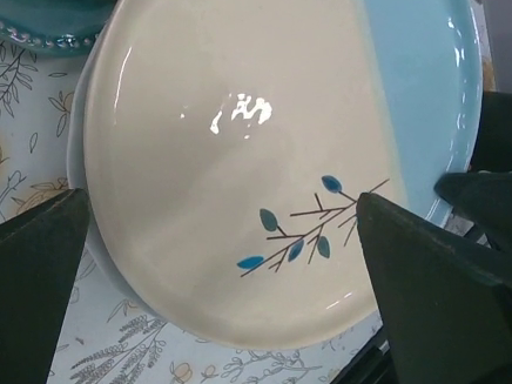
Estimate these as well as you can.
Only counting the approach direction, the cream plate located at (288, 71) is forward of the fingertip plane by 0.07 m.
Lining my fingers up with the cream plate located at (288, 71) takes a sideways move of 0.03 m to the right.
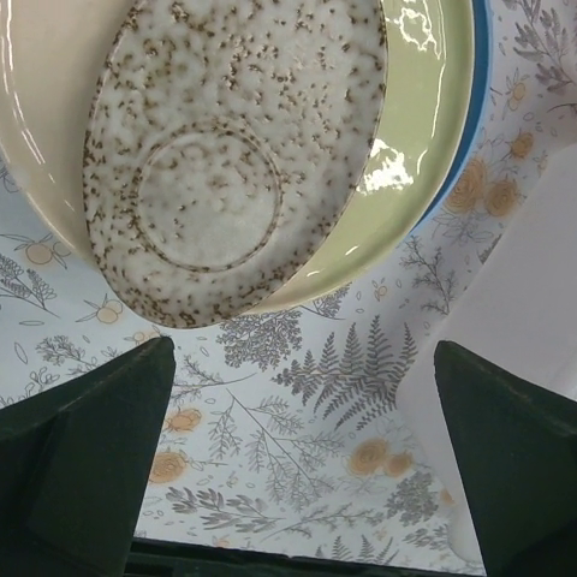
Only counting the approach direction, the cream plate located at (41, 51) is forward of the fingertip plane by 0.09 m.
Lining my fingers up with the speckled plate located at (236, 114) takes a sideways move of 0.03 m to the left.
